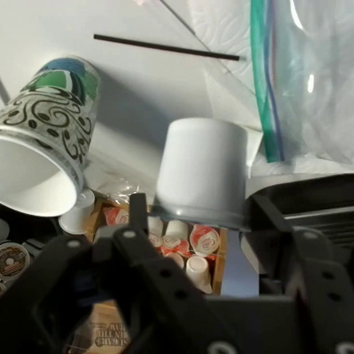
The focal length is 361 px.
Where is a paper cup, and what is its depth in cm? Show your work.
Position in the image: (50, 113)
Edge pixels: (10, 100), (85, 177)
Apparent size = sqrt((85 - 10)^2 + (177 - 100)^2) = 107 px
True size ≈ 7.9 cm
Depth = focal length * true size / apparent size = 361 * 7.9 / 107 = 26.7 cm
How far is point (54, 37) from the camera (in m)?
0.31
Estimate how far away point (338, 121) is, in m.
0.30
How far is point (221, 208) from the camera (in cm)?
15.0
